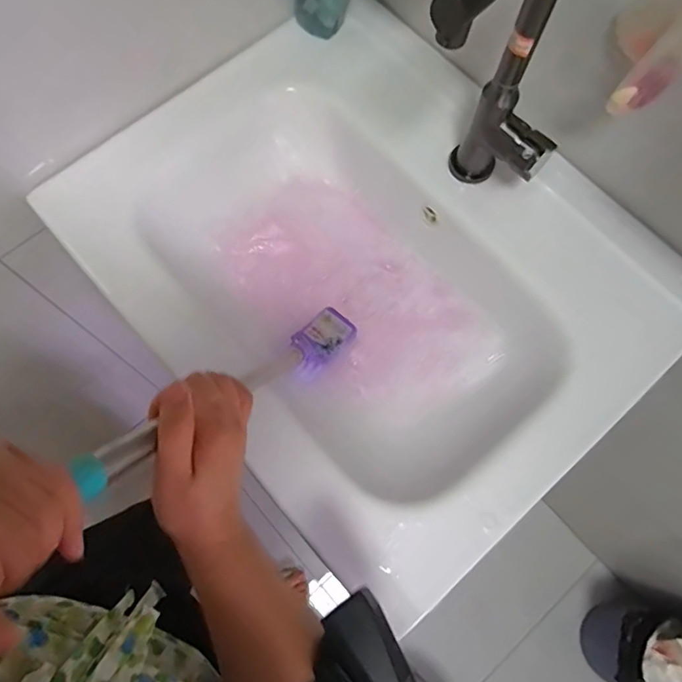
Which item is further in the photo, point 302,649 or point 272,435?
point 272,435

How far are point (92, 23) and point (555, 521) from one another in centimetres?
156.3

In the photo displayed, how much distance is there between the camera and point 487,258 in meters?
0.647

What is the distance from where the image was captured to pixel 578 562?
1361mm

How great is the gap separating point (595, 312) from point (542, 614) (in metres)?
1.109

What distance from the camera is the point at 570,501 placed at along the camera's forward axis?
4.874ft

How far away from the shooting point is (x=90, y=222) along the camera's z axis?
56.7 cm

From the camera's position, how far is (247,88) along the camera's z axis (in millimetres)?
633

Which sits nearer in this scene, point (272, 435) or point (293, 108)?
point (272, 435)

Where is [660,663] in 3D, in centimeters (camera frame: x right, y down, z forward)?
(66.9, 68.2, 107.1)

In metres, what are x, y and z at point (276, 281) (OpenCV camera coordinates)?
(-0.084, -0.074, 0.644)

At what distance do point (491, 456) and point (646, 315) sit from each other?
0.813 ft

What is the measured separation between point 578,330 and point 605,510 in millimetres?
1041

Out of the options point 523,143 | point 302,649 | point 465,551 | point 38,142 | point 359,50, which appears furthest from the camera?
point 359,50

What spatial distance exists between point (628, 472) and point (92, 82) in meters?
1.521

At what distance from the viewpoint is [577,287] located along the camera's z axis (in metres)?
0.613

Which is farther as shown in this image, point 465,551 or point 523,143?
point 523,143

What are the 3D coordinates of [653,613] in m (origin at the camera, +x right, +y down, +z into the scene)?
(0.645, 0.568, 1.060)

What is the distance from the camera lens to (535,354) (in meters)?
0.601

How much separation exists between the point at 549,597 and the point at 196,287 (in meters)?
1.297

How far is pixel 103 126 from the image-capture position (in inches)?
24.10

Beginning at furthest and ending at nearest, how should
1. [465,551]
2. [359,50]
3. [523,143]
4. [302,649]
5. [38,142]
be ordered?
[359,50], [38,142], [523,143], [465,551], [302,649]

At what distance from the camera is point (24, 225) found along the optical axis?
1.990 feet
